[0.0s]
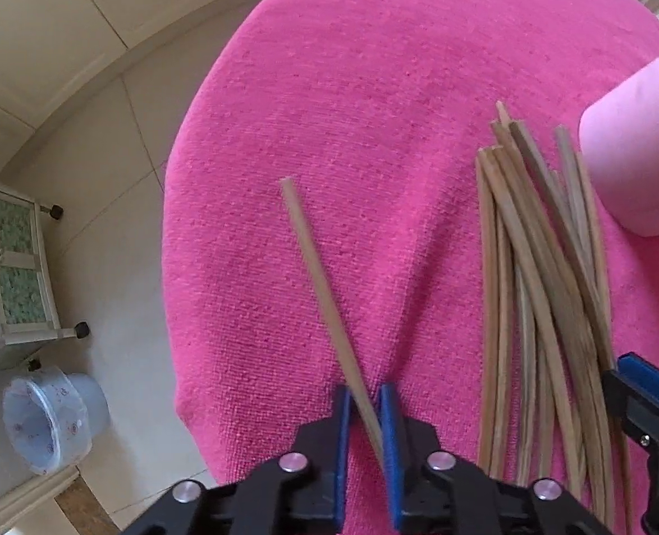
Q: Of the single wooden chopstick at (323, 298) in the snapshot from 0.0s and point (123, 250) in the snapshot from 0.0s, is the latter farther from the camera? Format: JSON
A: {"result": true}
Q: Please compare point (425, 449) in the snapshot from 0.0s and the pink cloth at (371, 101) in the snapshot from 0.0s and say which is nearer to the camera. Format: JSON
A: {"result": "point (425, 449) in the snapshot from 0.0s"}
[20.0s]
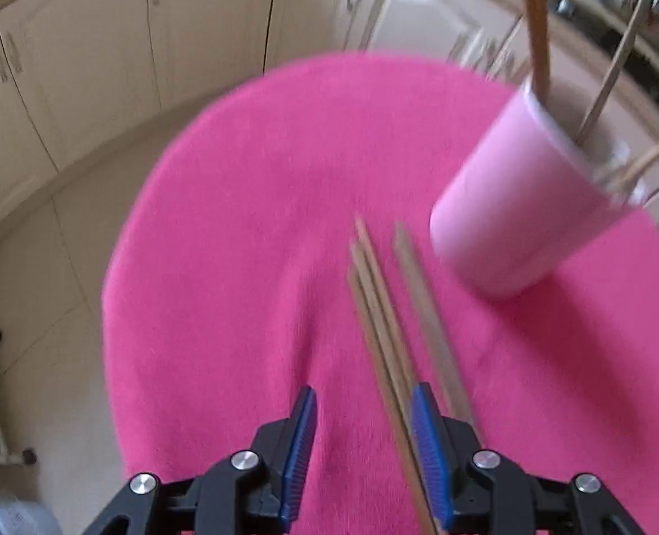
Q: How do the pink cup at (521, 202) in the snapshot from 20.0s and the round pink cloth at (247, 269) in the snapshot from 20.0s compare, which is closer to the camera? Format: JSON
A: {"result": "pink cup"}
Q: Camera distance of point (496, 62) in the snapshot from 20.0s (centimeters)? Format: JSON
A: {"result_cm": 55.7}
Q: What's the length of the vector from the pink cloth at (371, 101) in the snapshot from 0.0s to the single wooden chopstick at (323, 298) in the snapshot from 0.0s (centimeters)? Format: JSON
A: {"result_cm": 8.3}
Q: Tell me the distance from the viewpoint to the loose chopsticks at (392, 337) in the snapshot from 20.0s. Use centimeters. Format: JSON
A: {"result_cm": 17.0}
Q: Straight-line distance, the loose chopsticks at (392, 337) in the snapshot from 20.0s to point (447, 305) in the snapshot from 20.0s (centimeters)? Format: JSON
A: {"result_cm": 4.1}
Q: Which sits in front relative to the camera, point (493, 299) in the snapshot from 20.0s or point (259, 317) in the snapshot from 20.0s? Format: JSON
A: {"result": "point (259, 317) in the snapshot from 20.0s"}
